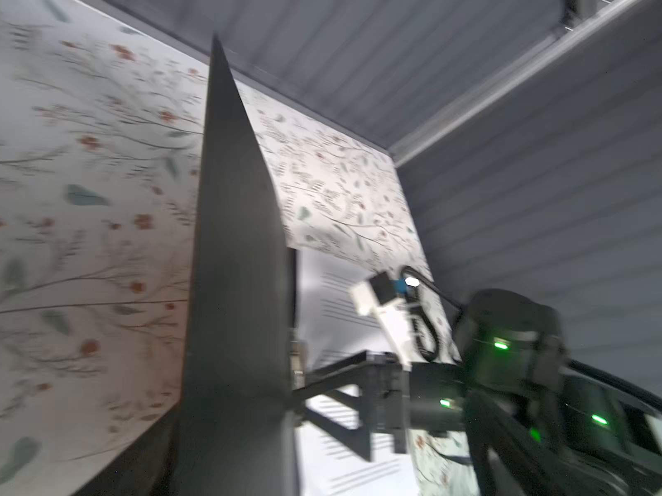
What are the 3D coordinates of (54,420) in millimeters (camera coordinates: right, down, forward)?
(-183, 107, 187)

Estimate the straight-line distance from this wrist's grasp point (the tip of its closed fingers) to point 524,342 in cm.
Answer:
18.5

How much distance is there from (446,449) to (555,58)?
738mm

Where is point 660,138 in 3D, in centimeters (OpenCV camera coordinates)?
(57.4, -17.9, 47.6)

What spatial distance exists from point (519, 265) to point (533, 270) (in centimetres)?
2.7

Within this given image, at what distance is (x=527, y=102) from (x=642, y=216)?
29.7 cm

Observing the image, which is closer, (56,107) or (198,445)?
(198,445)

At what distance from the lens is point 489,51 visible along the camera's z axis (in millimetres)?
555

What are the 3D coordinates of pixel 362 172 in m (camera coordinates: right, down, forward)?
(0.069, -0.154, 0.610)

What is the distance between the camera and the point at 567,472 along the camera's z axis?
0.062 m

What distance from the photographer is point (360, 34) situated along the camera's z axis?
449mm

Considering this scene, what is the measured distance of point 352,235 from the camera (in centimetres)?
50.0

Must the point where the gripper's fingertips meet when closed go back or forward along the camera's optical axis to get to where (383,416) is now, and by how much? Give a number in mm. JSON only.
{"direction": "forward", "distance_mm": 132}

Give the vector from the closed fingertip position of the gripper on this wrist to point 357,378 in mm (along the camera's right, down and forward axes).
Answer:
(21, 50, 136)

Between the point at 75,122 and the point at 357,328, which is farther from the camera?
the point at 357,328

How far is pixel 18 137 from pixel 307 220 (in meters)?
0.300

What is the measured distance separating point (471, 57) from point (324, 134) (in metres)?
0.331

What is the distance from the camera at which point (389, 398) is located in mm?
229

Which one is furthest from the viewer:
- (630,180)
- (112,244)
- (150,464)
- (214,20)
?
(630,180)

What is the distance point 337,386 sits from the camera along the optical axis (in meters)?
0.232

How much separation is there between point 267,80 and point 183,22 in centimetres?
14.0

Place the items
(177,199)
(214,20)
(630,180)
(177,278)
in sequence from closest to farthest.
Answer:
(177,278) → (177,199) → (214,20) → (630,180)

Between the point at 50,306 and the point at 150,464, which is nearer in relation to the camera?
the point at 150,464

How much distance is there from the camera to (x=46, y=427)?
7.24 inches

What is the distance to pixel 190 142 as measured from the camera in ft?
1.114

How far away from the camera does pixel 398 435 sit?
22.5 cm

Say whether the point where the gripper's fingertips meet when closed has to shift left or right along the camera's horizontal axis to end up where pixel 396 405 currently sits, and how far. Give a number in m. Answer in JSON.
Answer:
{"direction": "right", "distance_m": 0.054}
